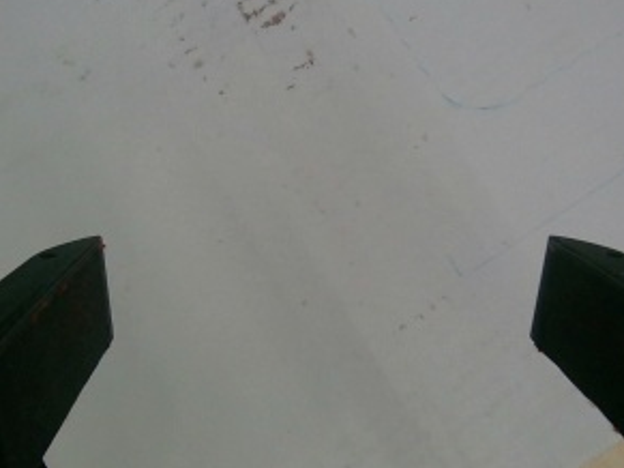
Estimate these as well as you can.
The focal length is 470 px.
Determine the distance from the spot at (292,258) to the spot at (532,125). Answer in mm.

167 millimetres

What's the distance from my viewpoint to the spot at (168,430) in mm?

250 millimetres

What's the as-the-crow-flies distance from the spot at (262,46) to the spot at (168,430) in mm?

228 millimetres

